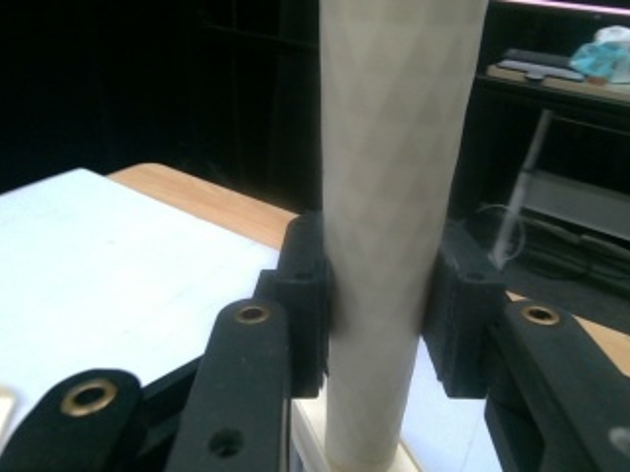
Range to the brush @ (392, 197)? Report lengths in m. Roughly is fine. 0.07 meters
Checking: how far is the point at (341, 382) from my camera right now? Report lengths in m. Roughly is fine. 0.10 meters
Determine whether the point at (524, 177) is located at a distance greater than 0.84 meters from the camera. yes
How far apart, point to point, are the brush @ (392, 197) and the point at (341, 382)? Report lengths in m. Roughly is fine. 0.05 meters
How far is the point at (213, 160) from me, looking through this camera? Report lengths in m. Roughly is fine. 1.57 meters
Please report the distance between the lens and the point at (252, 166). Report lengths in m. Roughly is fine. 1.59 meters
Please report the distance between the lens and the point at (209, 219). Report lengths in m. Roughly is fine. 0.49 meters
